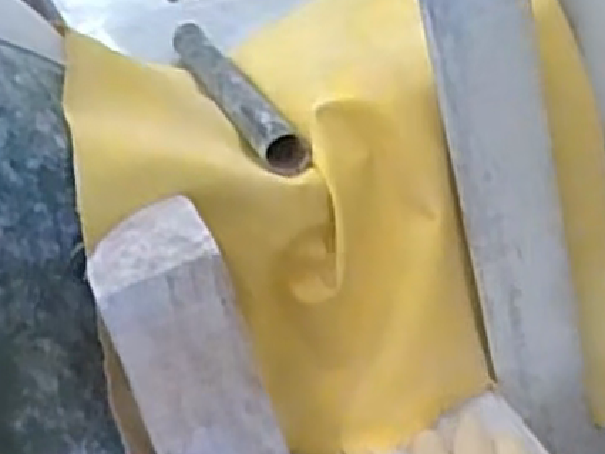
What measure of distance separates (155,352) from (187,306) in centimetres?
2.8

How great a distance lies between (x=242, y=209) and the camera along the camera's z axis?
56.0 cm

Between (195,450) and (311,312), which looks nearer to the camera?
(195,450)

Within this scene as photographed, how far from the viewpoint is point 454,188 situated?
0.596 metres

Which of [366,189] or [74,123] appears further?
[366,189]

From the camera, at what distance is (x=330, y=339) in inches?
24.31

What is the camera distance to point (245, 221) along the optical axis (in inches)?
22.13

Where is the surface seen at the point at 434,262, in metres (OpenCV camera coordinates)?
(0.076, 0.020, 0.599)

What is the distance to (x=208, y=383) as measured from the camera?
20.62 inches

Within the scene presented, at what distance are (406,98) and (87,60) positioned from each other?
0.588 feet

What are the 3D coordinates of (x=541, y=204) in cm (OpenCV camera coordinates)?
(14.1, -1.3, 61.8)

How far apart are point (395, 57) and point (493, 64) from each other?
57 mm

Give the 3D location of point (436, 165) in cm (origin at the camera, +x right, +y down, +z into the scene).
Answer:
(7.5, -3.4, 58.5)

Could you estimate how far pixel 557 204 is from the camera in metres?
0.624

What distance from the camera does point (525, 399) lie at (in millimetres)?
664

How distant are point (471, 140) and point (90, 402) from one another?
254mm

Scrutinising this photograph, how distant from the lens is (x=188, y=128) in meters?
0.580

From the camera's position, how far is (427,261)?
599 millimetres

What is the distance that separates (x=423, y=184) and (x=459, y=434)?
0.147 metres

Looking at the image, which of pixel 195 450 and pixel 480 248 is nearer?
pixel 195 450

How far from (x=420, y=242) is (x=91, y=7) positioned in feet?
1.901
